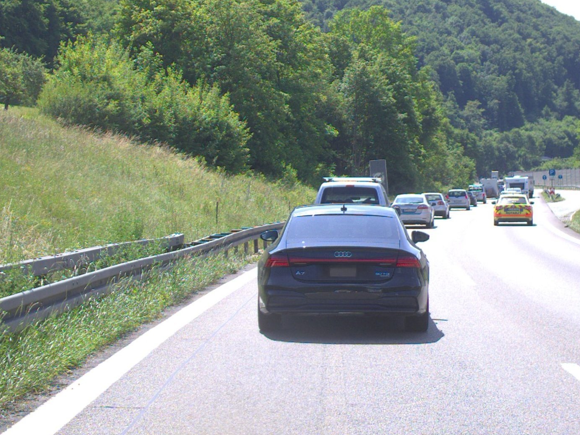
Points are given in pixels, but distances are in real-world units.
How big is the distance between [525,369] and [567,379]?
2.49 feet

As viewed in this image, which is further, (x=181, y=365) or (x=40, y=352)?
(x=181, y=365)

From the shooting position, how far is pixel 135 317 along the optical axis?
15.7 metres

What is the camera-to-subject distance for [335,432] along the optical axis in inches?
364

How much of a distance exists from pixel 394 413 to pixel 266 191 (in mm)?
58666

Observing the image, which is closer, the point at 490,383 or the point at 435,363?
the point at 490,383

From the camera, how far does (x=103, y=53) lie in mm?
76271

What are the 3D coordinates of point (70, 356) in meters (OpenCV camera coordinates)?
(-1.76, 1.11, 11.61)

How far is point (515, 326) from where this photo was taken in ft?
54.9

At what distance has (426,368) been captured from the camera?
505 inches

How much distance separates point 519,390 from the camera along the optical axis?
1125cm

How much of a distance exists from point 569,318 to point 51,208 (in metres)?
18.2

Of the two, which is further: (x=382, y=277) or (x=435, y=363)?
(x=382, y=277)

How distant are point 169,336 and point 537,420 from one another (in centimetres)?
638

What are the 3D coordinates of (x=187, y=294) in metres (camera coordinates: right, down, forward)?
(-1.42, 1.05, 19.94)

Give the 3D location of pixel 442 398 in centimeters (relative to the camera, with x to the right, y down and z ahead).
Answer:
(115, 136, 1087)

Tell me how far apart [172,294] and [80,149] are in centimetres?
2588

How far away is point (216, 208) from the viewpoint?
5185cm

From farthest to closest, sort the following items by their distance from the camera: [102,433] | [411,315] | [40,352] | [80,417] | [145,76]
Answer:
[145,76] → [411,315] → [40,352] → [80,417] → [102,433]

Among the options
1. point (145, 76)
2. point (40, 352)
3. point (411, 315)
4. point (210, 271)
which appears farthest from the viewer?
point (145, 76)

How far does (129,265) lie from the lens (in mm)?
18125

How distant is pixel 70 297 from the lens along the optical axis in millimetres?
14105

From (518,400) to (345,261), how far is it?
13.8 feet
